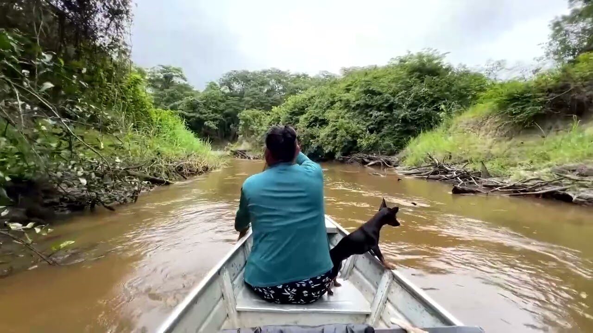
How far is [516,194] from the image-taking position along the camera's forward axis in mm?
8625

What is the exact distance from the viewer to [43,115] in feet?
13.4

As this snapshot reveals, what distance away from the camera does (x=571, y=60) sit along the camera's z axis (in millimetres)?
12742

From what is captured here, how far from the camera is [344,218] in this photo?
23.6 ft

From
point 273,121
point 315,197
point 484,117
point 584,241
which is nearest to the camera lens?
point 315,197

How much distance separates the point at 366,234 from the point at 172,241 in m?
3.62

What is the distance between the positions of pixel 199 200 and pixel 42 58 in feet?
17.9

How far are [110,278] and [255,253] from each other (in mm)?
2608

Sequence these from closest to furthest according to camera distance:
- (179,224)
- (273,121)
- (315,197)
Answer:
(315,197) → (179,224) → (273,121)

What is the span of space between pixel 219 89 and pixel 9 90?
131ft

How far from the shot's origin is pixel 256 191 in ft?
7.83

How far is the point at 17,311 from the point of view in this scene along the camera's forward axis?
3410 mm

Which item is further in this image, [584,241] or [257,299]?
[584,241]

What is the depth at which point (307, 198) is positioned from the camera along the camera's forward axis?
7.79ft

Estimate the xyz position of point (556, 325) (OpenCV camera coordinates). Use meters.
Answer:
(2.20, 1.35, 3.19)

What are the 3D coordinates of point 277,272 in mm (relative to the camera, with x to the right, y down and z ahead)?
(-123, 678, 2406)

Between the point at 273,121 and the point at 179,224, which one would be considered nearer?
the point at 179,224

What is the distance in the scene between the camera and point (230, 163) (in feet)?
74.1

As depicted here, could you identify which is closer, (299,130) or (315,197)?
(315,197)

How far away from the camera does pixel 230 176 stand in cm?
1449

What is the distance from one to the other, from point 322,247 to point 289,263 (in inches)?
10.2

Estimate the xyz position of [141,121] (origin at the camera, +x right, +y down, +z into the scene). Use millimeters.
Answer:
(-5139, -1498, 12516)

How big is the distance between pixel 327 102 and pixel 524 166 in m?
14.9
